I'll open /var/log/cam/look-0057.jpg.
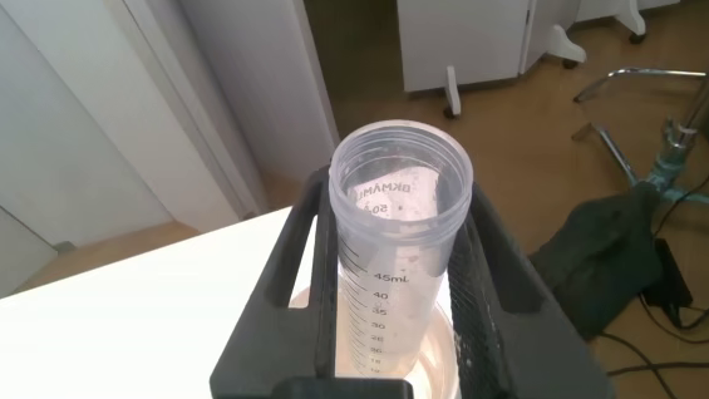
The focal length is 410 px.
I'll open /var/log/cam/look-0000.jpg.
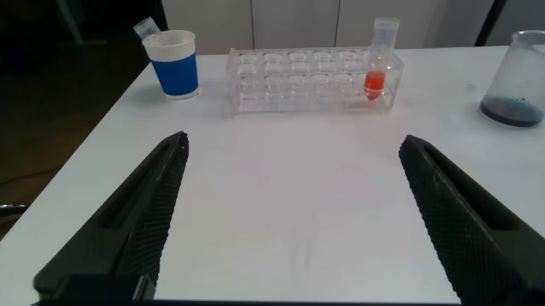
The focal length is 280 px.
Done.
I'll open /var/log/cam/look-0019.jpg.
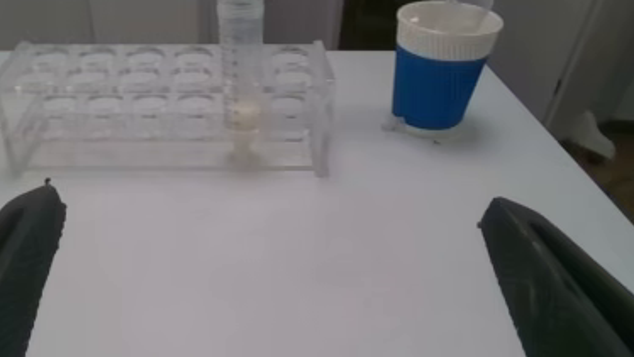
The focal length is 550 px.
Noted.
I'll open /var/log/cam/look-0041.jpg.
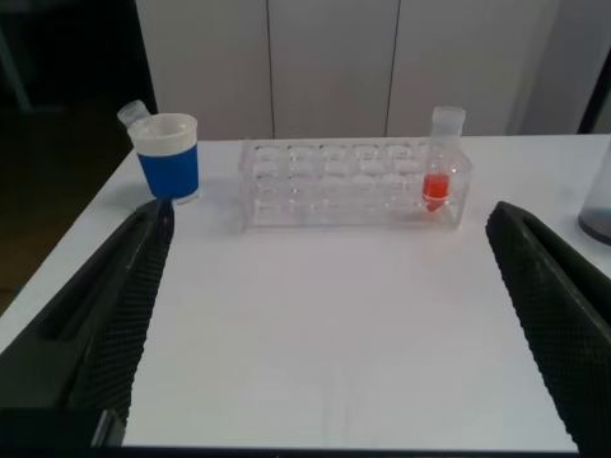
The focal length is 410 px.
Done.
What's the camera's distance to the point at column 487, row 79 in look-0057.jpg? Approximately 141.5 centimetres.
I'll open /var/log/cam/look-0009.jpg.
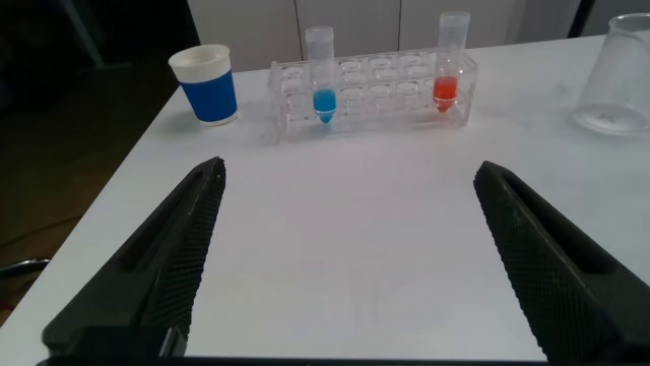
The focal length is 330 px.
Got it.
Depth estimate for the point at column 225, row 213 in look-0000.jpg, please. The depth is 27.9 centimetres.
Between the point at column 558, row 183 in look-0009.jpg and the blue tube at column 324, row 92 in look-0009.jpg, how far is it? About 25.8 centimetres.
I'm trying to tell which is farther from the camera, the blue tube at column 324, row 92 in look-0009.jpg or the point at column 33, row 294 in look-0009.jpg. the blue tube at column 324, row 92 in look-0009.jpg
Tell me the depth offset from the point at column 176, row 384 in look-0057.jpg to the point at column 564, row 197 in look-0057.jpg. The gap is 87.9 centimetres.
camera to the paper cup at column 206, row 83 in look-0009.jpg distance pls Roughly 41.7 centimetres.
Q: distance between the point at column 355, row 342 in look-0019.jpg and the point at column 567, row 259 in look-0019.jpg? Straight line: 19.9 centimetres.
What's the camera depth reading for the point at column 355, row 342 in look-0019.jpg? The point at column 355, row 342 in look-0019.jpg sits about 29.1 centimetres away.
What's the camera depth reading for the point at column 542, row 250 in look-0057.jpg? About 95.5 centimetres from the camera.
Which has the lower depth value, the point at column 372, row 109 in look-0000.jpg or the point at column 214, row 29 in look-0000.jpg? The point at column 372, row 109 in look-0000.jpg, it seems.
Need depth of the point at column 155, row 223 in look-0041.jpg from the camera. I'd say 10.5 centimetres.
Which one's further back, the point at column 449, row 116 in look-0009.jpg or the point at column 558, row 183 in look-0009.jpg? The more distant is the point at column 449, row 116 in look-0009.jpg.
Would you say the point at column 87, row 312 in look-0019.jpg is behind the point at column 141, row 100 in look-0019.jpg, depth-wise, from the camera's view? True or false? false
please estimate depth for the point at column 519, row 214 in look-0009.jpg The depth is 9.0 centimetres.
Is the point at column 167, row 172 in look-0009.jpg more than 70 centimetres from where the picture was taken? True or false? false
